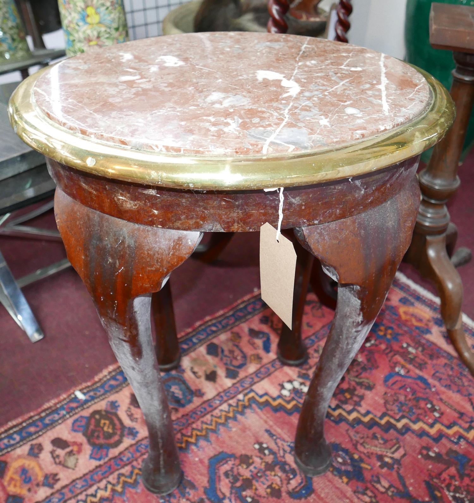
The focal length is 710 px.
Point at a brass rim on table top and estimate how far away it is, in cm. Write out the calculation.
Pixel: (229, 166)
Edge pixels: (17, 133), (431, 145)
Span in the image = sqrt((431 - 17)**2 + (145 - 133)**2) = 414 px
True span ~ 40.3 cm
Depth = focal length * true span / span in the image = 710 * 40.3 / 414 = 69.1 cm
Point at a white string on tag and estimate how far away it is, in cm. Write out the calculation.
Pixel: (279, 210)
Edge pixels: (277, 187), (279, 242)
Span in the image = sqrt((279 - 277)**2 + (242 - 187)**2) = 55 px
True span ~ 5.6 cm
Depth = focal length * true span / span in the image = 710 * 5.6 / 55 = 72.3 cm
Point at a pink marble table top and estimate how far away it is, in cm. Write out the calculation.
Pixel: (233, 95)
Edge pixels: (33, 95), (429, 92)
Span in the image = sqrt((429 - 33)**2 + (95 - 92)**2) = 396 px
True span ~ 45.3 cm
Depth = focal length * true span / span in the image = 710 * 45.3 / 396 = 81.2 cm
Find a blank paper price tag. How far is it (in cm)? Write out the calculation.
Pixel: (277, 272)
Edge pixels: (267, 222), (290, 328)
Span in the image = sqrt((290 - 267)**2 + (328 - 222)**2) = 108 px
True span ~ 11.7 cm
Depth = focal length * true span / span in the image = 710 * 11.7 / 108 = 76.9 cm
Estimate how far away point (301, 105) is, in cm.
78.3
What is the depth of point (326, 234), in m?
0.76
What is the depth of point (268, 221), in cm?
73.9
